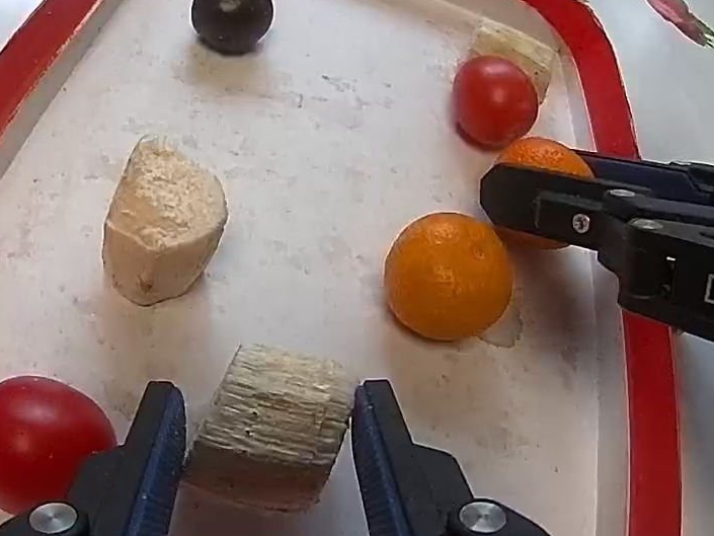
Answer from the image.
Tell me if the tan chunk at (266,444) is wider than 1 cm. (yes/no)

yes

